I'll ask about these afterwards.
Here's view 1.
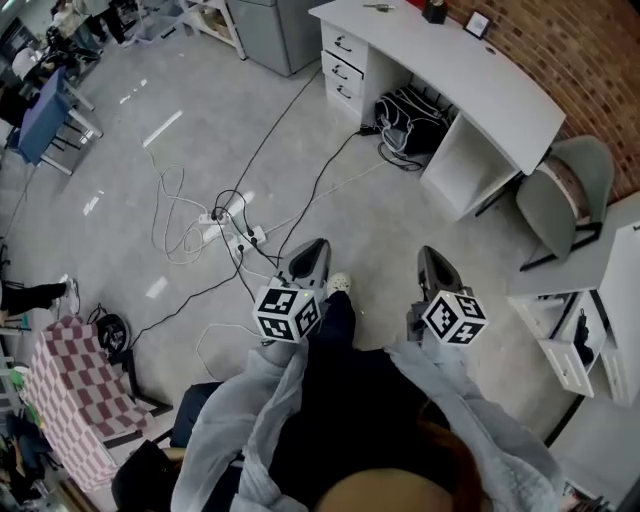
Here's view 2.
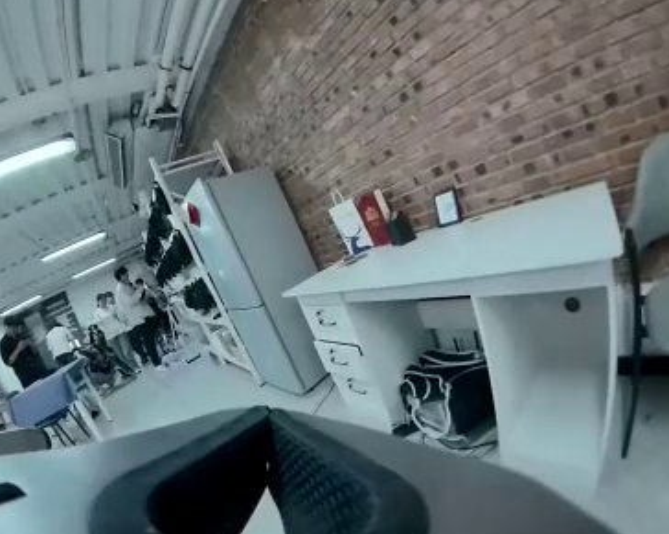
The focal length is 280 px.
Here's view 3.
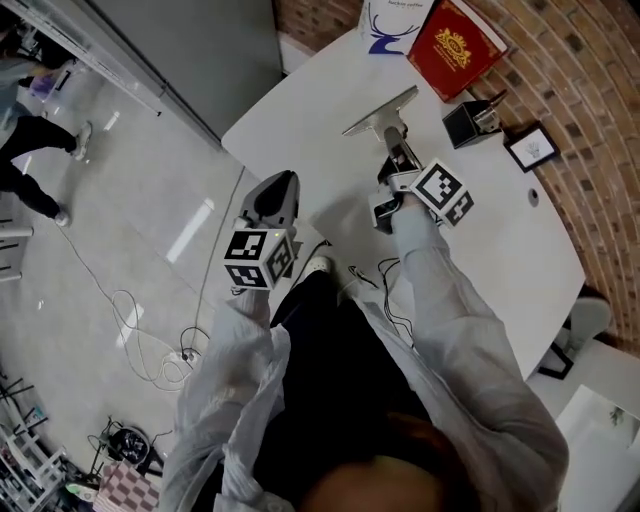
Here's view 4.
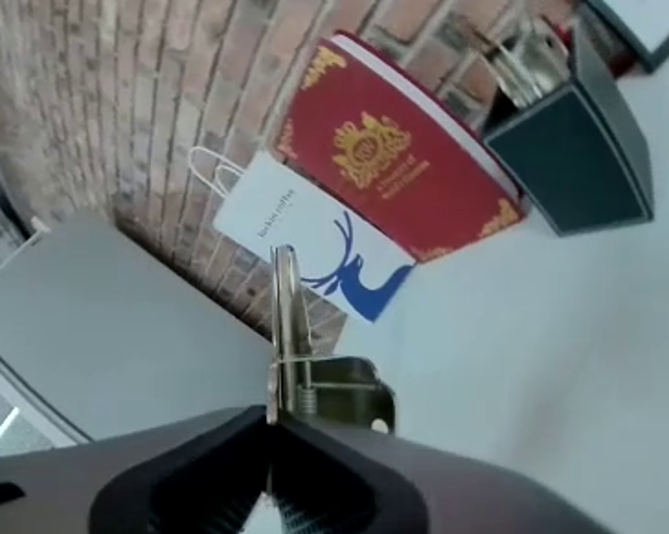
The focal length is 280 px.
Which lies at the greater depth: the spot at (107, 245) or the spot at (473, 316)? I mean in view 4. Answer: The spot at (107, 245) is deeper.
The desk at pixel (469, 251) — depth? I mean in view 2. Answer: Close to 29.5in.
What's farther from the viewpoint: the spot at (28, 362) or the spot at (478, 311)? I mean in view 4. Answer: That's the spot at (28, 362).
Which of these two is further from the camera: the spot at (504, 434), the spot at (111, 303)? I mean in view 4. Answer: The spot at (111, 303) sits farther back.
